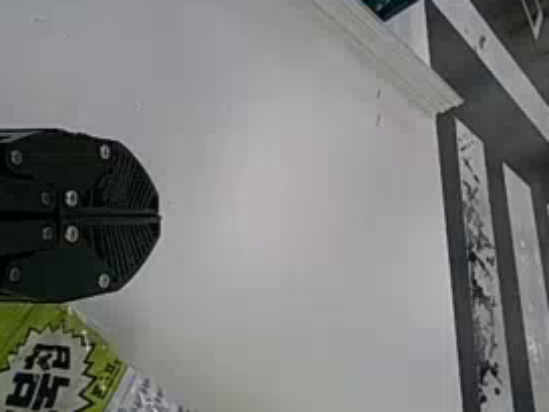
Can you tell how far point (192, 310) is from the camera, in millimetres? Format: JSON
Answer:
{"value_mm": 277}
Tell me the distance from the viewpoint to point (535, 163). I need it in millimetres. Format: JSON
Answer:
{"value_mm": 3717}
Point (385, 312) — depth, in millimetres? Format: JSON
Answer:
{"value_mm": 414}
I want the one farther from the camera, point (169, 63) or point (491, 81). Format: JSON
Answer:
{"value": "point (491, 81)"}
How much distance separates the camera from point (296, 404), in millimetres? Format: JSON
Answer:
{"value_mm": 313}
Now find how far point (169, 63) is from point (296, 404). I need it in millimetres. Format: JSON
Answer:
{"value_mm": 262}
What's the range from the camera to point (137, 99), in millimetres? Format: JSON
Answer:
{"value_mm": 289}
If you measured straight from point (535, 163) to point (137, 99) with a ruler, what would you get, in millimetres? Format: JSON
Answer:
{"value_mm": 4186}
